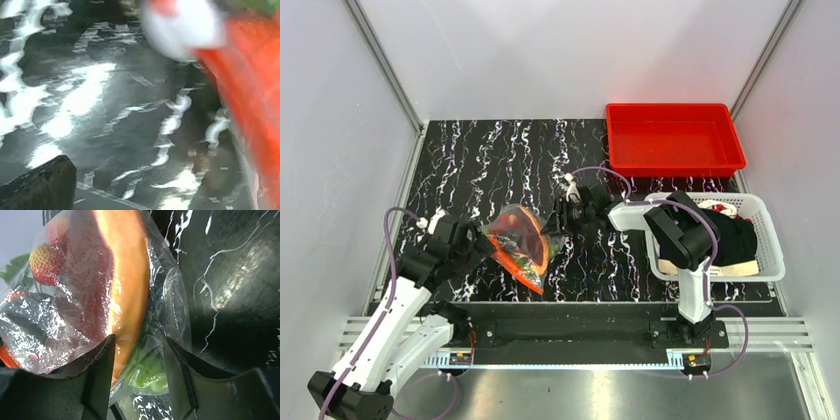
what is distance of pixel x=123, y=61 to the camera
a. 248mm b. 161mm
Answer: a.
what depth is pixel x=23, y=112 at
a. 246mm b. 461mm
Answer: a.
Could you tell me how far apart pixel x=162, y=168 and pixel x=157, y=86 really are?
a. 204mm b. 60mm c. 111mm d. 378mm
Answer: b.
Please verify whether the lens is less than 100mm from pixel x=157, y=86.
a. No b. Yes
Answer: a.
Please tell me whether pixel x=110, y=22 or pixel x=162, y=168 is farther from the camera.
a. pixel x=110, y=22 b. pixel x=162, y=168
Answer: b.
Report the depth value at pixel x=206, y=83.
a. 266mm b. 916mm c. 493mm
Answer: a.
